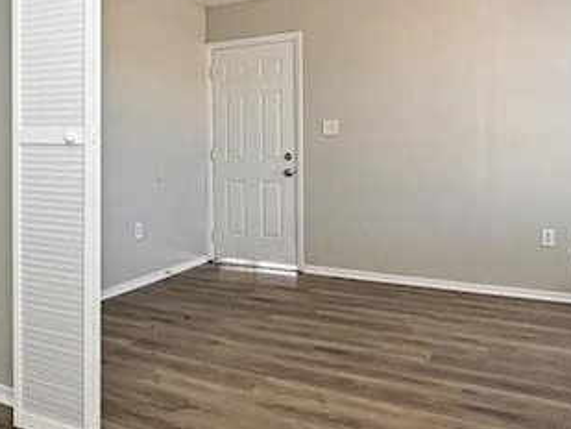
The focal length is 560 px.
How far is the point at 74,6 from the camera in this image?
1.90 meters

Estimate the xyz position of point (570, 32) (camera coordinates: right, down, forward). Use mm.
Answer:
(1929, -1287, 4205)

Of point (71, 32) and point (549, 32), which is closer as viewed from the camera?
point (71, 32)

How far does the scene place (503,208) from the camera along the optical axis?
4.49m

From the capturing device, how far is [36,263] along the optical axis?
2.10 m

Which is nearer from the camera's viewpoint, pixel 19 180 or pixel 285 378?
pixel 19 180

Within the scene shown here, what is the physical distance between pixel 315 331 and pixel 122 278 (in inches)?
64.1

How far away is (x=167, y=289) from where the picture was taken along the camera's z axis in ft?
14.5

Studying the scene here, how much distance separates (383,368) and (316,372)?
35 cm

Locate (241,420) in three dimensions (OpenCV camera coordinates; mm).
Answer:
(-202, 847, 2406)

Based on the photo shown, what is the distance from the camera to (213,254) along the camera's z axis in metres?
5.47

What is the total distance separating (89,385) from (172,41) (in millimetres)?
3519

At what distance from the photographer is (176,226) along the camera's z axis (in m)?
4.98

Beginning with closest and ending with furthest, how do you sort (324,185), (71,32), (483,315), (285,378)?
1. (71,32)
2. (285,378)
3. (483,315)
4. (324,185)

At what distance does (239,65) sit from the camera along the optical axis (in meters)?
5.18

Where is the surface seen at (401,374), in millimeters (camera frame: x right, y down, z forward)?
(541, 773, 2988)

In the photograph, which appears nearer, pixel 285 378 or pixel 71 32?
pixel 71 32

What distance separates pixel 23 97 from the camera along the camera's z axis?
2.04 meters

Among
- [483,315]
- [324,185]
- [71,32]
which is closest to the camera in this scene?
[71,32]

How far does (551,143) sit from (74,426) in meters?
3.71

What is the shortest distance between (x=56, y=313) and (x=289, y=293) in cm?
252

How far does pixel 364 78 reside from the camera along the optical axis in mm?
4765

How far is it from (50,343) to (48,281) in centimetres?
24
